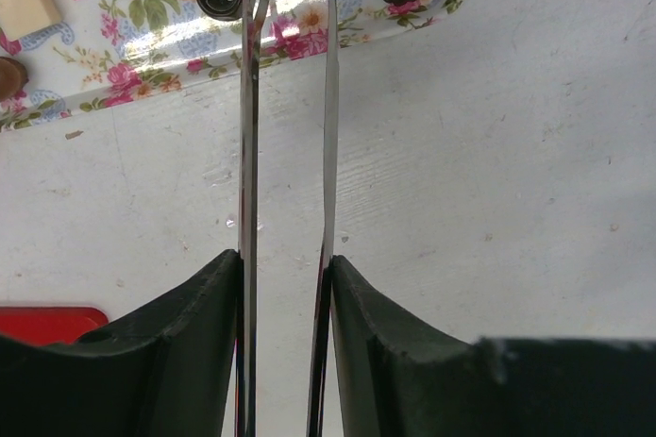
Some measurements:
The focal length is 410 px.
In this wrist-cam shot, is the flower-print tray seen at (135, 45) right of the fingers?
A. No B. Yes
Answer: A
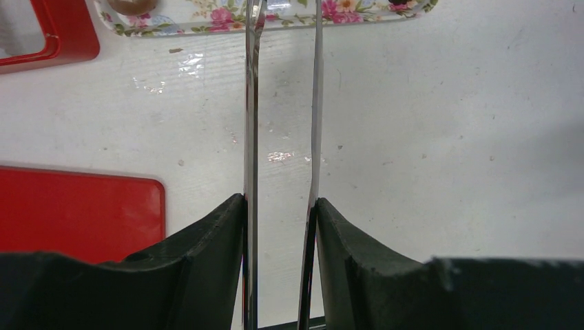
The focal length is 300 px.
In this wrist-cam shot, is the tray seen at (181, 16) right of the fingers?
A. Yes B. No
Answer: B
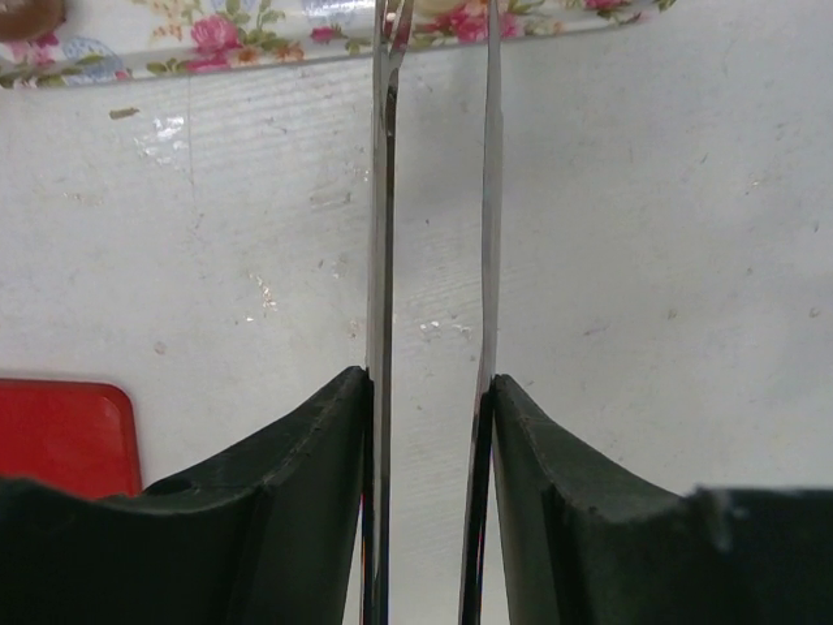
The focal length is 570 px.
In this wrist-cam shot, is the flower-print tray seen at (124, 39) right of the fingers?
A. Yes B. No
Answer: B
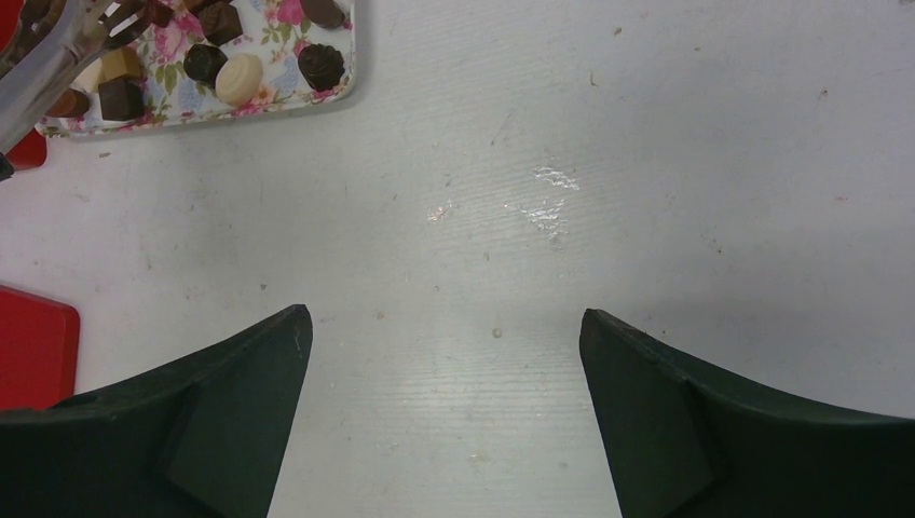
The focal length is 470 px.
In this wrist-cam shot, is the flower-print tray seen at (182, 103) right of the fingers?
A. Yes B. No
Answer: B
